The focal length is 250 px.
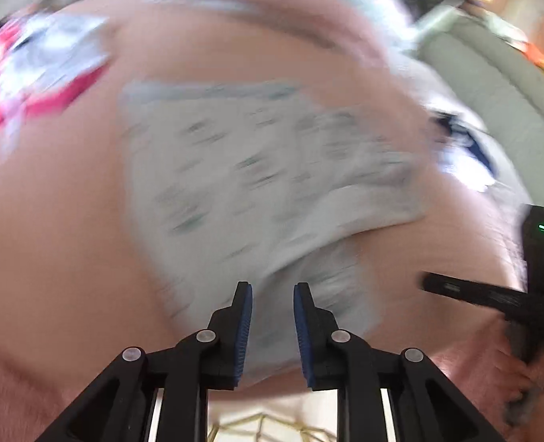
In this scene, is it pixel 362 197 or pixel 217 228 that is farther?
pixel 362 197

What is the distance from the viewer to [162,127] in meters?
0.234

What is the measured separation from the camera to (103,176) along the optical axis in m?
0.182

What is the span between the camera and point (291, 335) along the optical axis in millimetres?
171

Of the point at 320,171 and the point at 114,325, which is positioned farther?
the point at 320,171

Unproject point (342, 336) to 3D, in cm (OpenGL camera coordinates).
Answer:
(2.4, -3.9, -7.4)

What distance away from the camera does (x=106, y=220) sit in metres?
0.165

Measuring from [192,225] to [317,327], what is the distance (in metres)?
0.138

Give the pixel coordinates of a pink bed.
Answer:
[56, 200]

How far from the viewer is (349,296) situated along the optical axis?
0.673 feet

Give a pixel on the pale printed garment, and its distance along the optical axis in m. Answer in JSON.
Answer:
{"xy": [259, 192], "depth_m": 0.229}

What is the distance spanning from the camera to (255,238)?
0.667 ft

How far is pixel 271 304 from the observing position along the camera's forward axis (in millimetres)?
179

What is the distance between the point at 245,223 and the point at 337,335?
0.474 ft

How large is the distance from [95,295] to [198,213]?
0.106 meters

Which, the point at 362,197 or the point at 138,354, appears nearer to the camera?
the point at 138,354

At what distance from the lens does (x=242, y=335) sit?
0.266 feet

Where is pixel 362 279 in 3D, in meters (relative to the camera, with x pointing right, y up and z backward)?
(0.085, -0.055, -0.219)

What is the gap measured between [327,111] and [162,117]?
0.248 metres
